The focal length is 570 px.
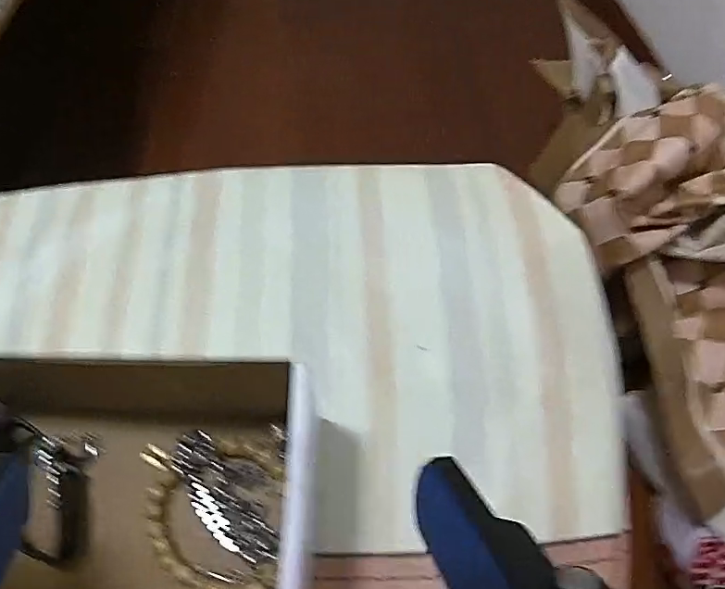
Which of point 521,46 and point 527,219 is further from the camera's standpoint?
point 521,46

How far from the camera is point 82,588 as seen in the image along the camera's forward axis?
0.727ft

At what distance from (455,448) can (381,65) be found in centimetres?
93.1

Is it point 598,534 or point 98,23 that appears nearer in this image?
point 598,534

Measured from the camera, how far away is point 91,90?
104.0 cm

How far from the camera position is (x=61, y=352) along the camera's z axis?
0.282 m

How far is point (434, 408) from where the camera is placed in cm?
26.8

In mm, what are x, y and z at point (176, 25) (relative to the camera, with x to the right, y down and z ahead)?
(-388, -612, 1136)

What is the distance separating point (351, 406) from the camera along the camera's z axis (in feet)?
0.884

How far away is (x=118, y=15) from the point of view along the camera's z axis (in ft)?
3.862

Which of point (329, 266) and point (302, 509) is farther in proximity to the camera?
point (329, 266)

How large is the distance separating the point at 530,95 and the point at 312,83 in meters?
0.412

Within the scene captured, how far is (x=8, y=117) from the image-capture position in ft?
3.329

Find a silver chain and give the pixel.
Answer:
[226, 496]

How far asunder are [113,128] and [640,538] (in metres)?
1.100

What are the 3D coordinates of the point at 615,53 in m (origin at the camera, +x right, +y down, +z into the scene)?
(0.380, -0.335, 0.712)

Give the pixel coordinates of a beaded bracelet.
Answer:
[217,584]

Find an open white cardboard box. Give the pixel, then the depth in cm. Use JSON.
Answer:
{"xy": [300, 515], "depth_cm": 17.9}

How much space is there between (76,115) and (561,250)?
103.1 cm

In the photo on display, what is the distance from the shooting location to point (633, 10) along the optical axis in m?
1.003
